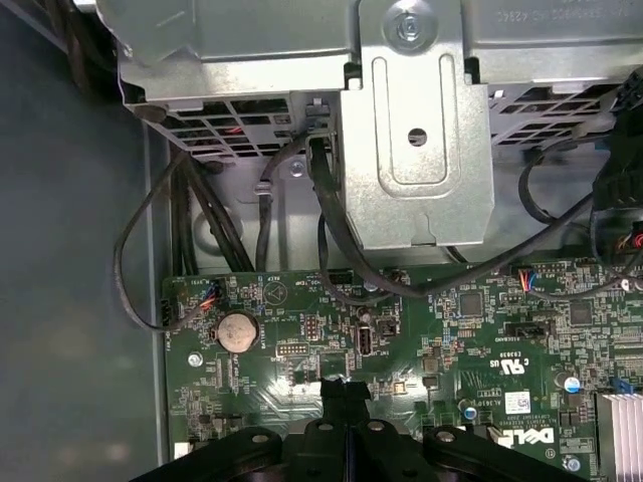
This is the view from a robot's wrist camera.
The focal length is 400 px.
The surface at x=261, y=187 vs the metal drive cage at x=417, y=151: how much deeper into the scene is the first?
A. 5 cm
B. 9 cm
B.
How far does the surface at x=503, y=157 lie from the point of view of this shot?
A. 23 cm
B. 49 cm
A.
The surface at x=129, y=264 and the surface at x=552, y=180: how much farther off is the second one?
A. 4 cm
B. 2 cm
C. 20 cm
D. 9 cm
A.
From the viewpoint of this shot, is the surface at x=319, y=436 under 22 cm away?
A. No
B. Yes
B.
